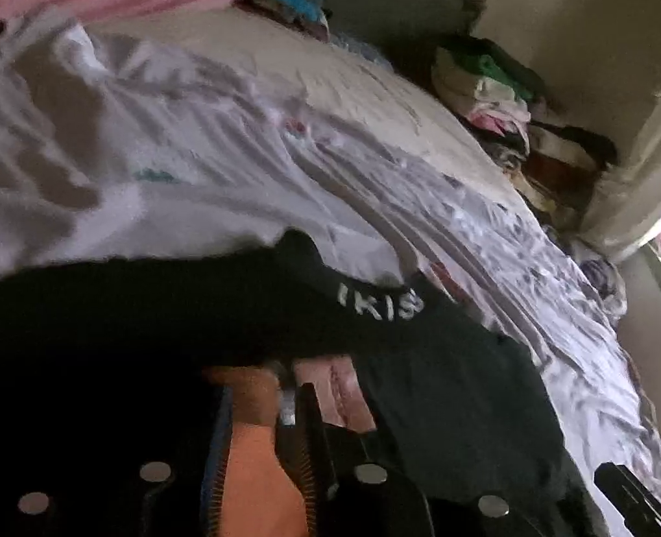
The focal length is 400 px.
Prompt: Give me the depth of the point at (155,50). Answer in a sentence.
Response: In this image, the depth of the point at (155,50) is roughly 45.8 centimeters.

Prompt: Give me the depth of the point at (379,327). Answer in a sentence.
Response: In this image, the depth of the point at (379,327) is roughly 27.0 centimeters.

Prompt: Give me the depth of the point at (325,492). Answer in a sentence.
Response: In this image, the depth of the point at (325,492) is roughly 7.4 centimeters.

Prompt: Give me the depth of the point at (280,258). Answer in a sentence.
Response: In this image, the depth of the point at (280,258) is roughly 25.0 centimeters.

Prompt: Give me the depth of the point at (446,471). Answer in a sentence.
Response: In this image, the depth of the point at (446,471) is roughly 21.1 centimeters.

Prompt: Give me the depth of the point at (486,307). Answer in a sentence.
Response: In this image, the depth of the point at (486,307) is roughly 42.7 centimeters.

